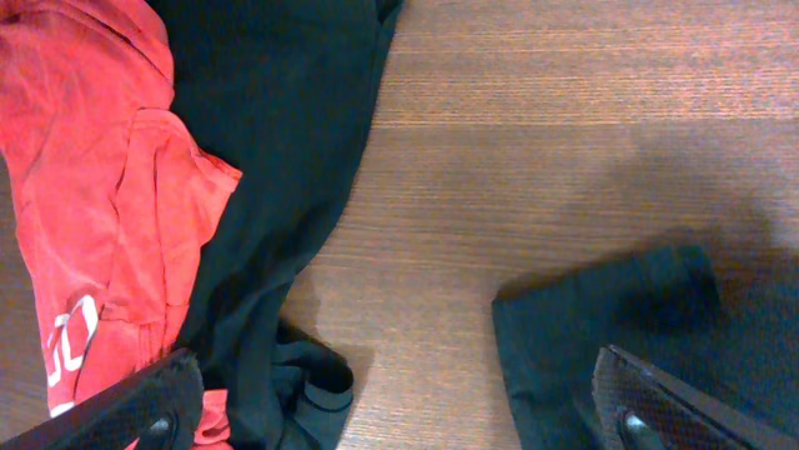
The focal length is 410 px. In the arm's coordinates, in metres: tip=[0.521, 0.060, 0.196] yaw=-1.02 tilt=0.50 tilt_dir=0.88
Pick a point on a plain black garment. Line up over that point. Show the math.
Plain black garment: at (281, 60)
Spot straight below the gripper: (447, 278)
Gap right in the picture ≈ -0.120 m
Gap up in the picture ≈ 0.157 m
Picture right, in the arm's axes = (cos(yaw), sin(yaw)) = (cos(-1.02), sin(-1.02)) = (0.523, -0.852)
Picture up, in the arm's axes = (-sin(yaw), cos(yaw)) = (0.852, 0.523)
Move = gap right * picture right + gap up * picture up = -0.120 * (0.523, -0.852) + 0.157 * (0.852, 0.523) = (0.071, 0.184) m
Target = tip + move = (0.521, 0.060) + (0.071, 0.184) = (0.592, 0.244) m
Distance to move = sqrt(0.071^2 + 0.184^2) = 0.197 m
Lined up before moving (within 0.02 m)? 0.197 >= 0.02, so no
